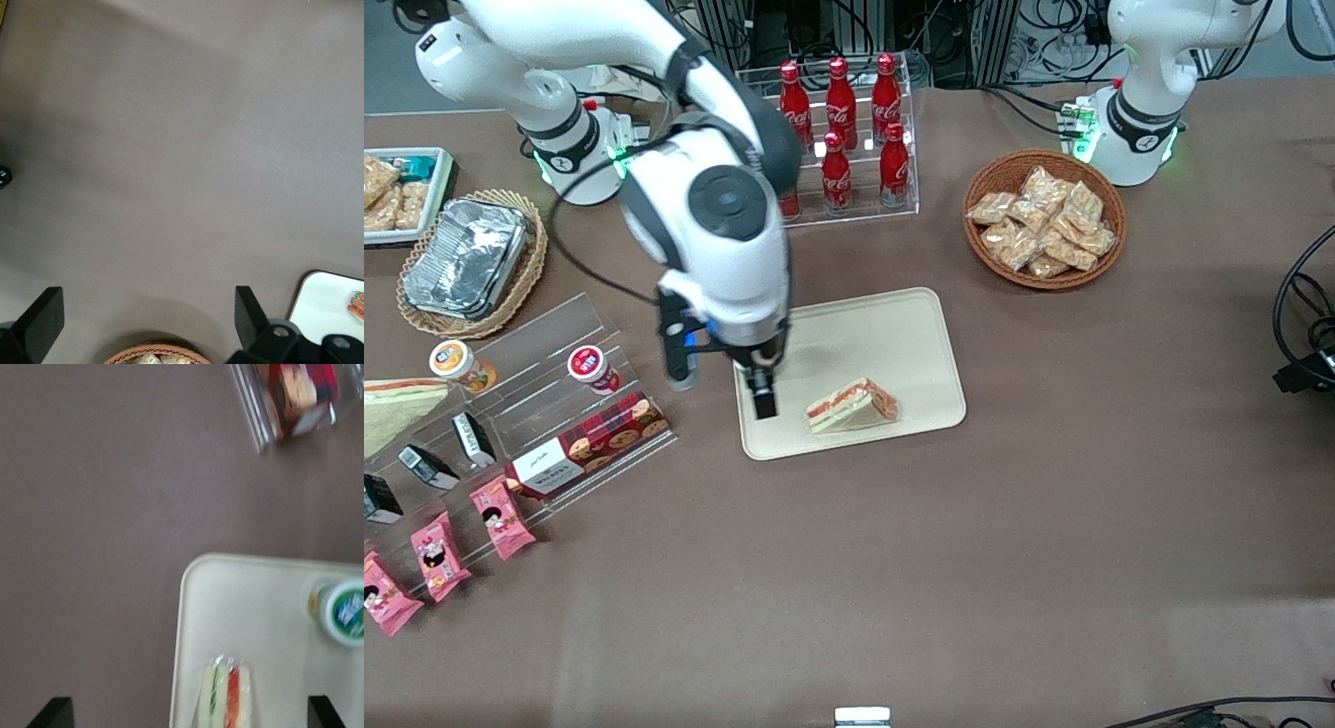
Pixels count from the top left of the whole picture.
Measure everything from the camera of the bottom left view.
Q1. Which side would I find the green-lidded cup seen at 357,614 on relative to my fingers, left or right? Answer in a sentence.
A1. Aligning the TCP with the green-lidded cup seen at 357,614 requires a shift to the right.

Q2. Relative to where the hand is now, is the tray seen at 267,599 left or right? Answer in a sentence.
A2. In the photo, the tray seen at 267,599 is found to the right of the gripper.

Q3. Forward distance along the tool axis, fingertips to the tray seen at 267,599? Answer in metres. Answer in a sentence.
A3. Along where the gripper points, the separation between its tips and the tray seen at 267,599 is 0.268 metres.

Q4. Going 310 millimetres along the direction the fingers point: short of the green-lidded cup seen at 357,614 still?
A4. no

